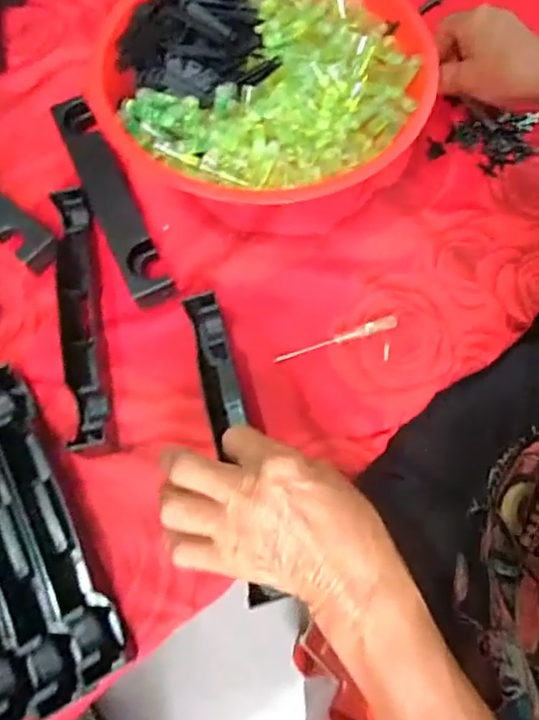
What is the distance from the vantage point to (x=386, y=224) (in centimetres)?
44.9

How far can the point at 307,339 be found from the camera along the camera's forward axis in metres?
0.419

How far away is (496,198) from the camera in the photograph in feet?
1.507

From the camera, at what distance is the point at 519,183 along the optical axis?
0.463m

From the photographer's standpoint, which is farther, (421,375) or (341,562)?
(421,375)

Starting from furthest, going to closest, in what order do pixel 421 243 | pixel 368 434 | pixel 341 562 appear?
pixel 421 243, pixel 368 434, pixel 341 562

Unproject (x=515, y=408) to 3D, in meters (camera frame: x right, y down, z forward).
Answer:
(0.198, 0.037, 0.464)

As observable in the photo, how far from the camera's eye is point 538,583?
330mm

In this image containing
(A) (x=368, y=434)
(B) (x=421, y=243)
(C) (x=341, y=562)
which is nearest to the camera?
(C) (x=341, y=562)

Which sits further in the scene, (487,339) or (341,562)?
(487,339)

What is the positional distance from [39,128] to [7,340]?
0.621 feet

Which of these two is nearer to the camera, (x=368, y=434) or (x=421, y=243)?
(x=368, y=434)

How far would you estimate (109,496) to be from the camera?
397mm

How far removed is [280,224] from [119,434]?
0.619 feet

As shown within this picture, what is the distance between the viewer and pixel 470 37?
430 millimetres

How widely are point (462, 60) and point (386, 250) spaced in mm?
175

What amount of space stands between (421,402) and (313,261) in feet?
0.425

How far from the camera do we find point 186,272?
444mm

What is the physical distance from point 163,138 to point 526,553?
0.352 metres

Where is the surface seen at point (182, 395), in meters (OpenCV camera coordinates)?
(-0.057, 0.022, 0.417)

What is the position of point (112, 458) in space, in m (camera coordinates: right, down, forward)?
(-0.100, 0.061, 0.404)

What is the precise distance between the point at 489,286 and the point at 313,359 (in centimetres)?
14.3

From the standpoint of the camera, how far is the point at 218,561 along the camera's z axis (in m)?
0.324
